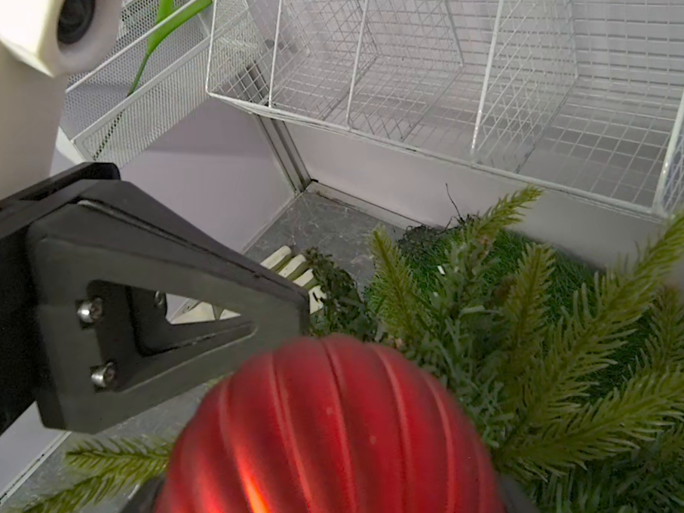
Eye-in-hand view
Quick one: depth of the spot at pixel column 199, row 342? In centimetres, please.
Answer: 14.6 centimetres.
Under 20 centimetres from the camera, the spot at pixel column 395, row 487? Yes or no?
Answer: Yes.
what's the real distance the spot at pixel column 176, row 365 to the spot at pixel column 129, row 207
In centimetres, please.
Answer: 5.0 centimetres.
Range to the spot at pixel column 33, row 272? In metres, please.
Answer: 0.137 metres.
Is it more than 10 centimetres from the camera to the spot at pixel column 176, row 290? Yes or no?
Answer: Yes.
